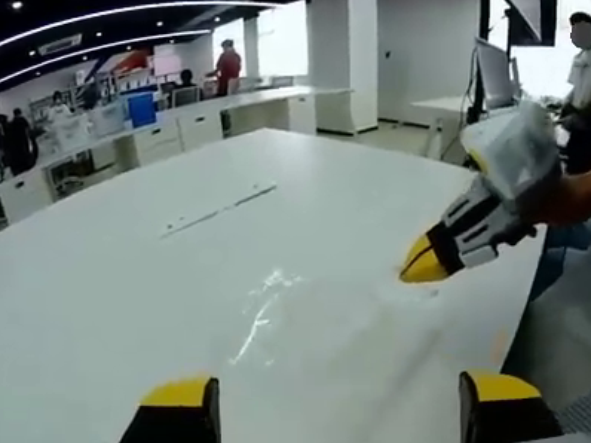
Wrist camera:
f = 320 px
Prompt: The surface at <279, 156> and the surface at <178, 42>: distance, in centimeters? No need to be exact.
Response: 590

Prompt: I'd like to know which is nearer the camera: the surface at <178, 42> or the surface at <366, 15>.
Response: surface at <366, 15>

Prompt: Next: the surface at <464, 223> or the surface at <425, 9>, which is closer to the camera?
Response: surface at <464, 223>

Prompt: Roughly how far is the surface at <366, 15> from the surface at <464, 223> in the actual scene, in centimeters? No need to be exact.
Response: 451

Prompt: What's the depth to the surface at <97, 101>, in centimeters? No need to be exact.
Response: 431

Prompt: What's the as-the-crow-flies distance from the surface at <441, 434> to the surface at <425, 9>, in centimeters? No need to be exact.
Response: 516

